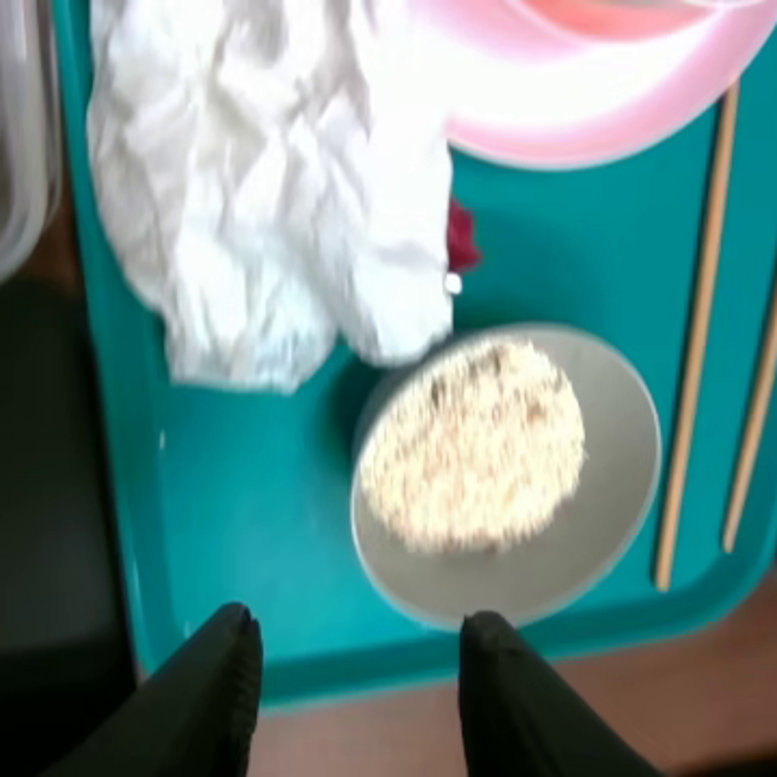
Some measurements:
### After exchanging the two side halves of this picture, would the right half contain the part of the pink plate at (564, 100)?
No

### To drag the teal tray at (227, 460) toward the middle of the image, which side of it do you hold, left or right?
Right

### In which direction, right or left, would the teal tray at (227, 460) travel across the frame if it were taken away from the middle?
Left

